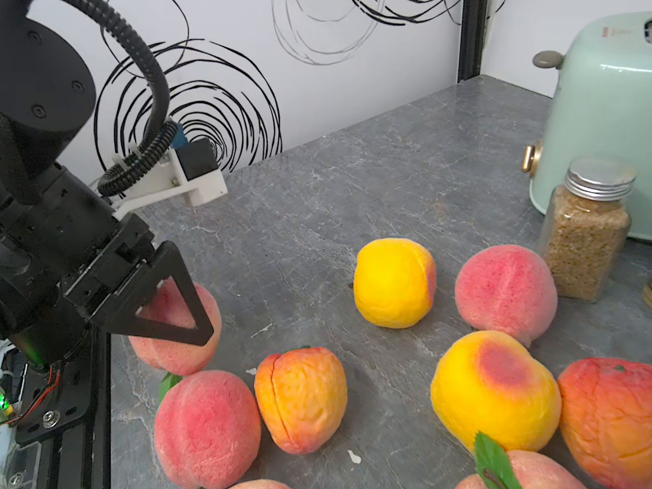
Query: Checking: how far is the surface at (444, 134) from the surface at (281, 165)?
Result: 0.259 m
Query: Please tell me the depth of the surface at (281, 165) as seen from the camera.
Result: 0.633 m
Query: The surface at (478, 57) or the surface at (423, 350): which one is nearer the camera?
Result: The surface at (423, 350)
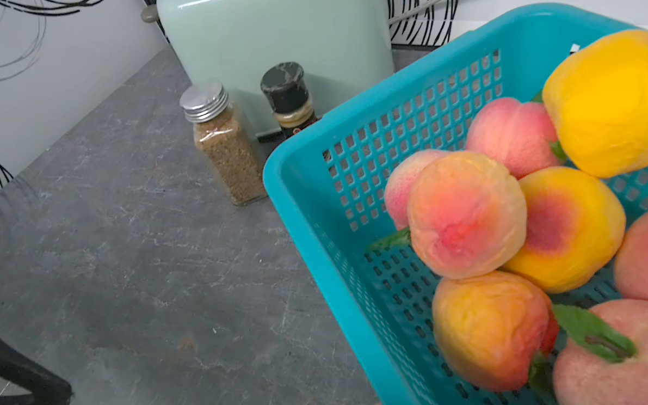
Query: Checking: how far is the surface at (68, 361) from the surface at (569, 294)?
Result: 0.430 m
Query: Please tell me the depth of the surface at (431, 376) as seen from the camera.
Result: 0.241 m
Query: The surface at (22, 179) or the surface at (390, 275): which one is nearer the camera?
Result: The surface at (390, 275)
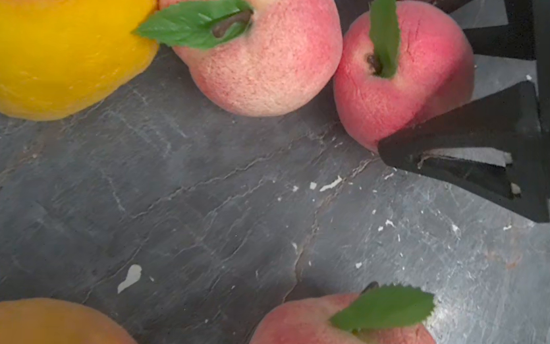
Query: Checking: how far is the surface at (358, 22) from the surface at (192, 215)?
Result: 0.115 m
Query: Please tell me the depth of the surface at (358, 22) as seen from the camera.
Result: 0.202 m
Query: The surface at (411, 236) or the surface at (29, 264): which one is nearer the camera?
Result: The surface at (29, 264)
